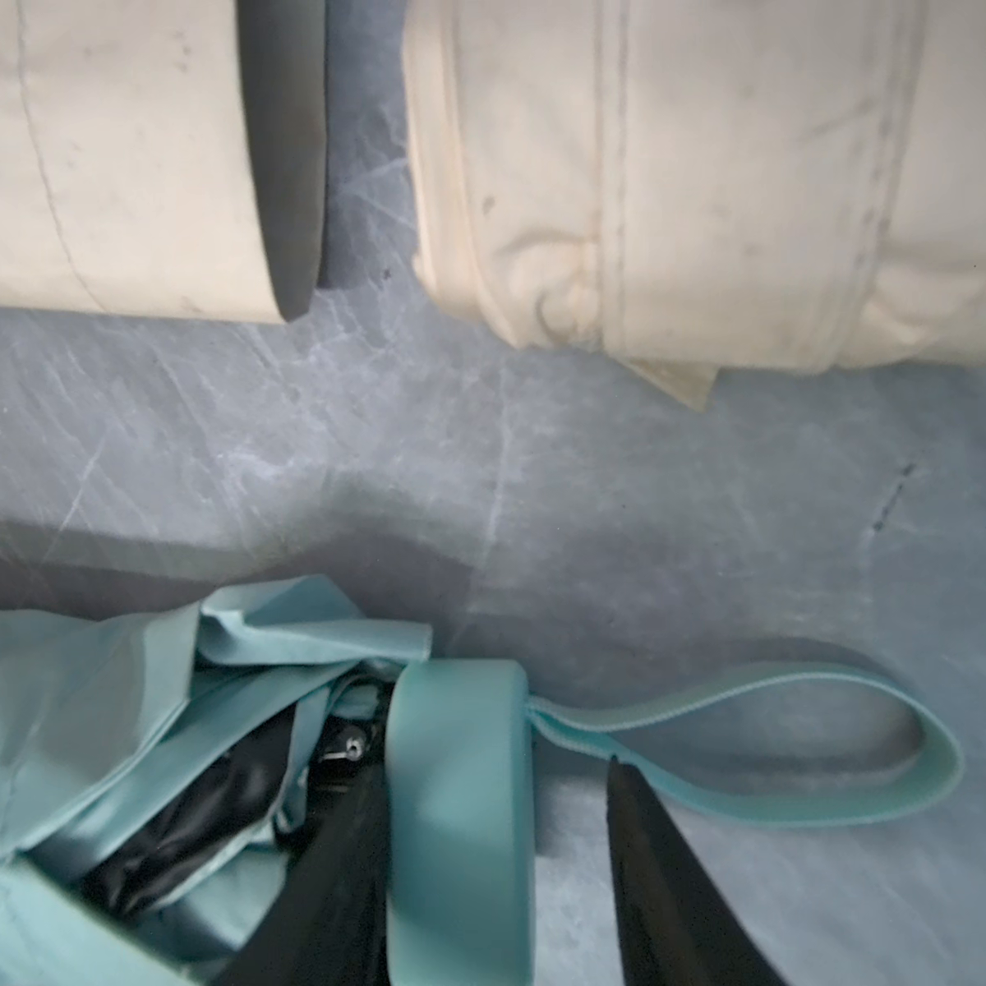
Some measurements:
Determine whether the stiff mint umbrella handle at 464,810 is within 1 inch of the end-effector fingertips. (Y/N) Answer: Y
